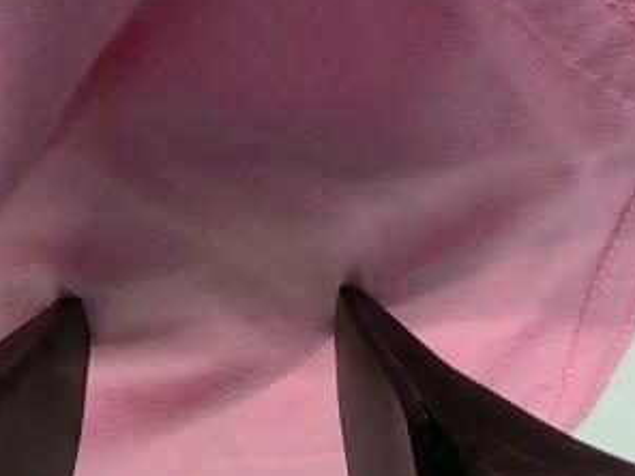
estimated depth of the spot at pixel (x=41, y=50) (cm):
9.8
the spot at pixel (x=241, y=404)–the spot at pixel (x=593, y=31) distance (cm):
9.8
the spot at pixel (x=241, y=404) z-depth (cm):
16.6
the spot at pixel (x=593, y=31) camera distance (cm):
10.1
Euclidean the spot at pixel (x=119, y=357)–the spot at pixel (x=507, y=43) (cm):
8.5
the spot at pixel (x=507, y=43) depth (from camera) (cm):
10.5
